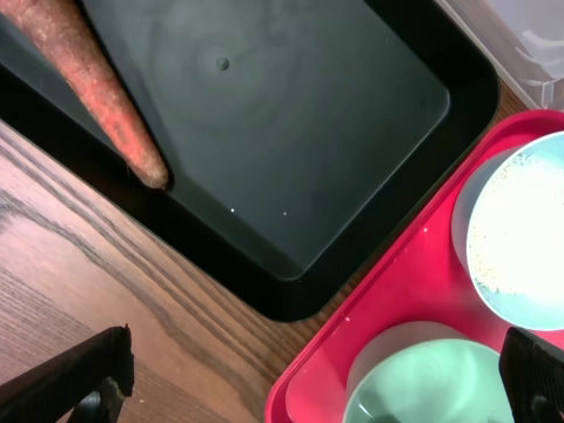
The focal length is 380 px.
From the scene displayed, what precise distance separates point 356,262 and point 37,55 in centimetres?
21.6

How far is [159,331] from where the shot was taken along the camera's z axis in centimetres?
26.4

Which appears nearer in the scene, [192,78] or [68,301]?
[192,78]

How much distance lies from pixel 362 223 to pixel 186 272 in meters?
0.119

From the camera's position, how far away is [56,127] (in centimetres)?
22.4

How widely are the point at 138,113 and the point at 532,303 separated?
275mm

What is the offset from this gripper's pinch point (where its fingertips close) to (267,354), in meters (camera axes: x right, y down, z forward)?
(-0.018, 0.066, 0.173)

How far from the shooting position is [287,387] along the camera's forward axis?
26.9cm

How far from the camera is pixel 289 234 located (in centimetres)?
24.9

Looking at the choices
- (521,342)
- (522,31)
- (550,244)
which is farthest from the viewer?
(550,244)

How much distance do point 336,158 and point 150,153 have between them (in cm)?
10.9

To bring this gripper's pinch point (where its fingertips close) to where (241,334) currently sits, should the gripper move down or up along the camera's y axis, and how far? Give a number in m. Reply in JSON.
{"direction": "down", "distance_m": 0.050}

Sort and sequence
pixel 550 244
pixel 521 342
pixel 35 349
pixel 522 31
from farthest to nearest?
pixel 35 349 → pixel 550 244 → pixel 522 31 → pixel 521 342

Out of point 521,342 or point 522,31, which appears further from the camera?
point 522,31

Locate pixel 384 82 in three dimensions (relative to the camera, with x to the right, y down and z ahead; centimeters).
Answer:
(6.3, -7.9, 23.0)

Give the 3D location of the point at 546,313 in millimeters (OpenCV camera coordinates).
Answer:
(167, 64, 224)

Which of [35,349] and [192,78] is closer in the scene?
[192,78]

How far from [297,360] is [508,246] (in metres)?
0.158

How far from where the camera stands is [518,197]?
0.234 m

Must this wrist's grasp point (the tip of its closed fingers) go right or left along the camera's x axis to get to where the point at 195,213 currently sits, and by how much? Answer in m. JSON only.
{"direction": "left", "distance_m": 0.062}

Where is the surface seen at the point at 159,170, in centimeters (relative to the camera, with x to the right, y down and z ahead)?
(-6.9, -2.3, 22.6)

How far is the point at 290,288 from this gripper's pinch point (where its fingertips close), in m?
0.155

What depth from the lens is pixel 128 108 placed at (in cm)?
21.8

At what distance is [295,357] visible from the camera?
0.264 metres

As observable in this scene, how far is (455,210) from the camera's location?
235 mm

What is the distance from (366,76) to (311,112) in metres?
0.039

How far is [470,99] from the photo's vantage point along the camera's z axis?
0.212 metres
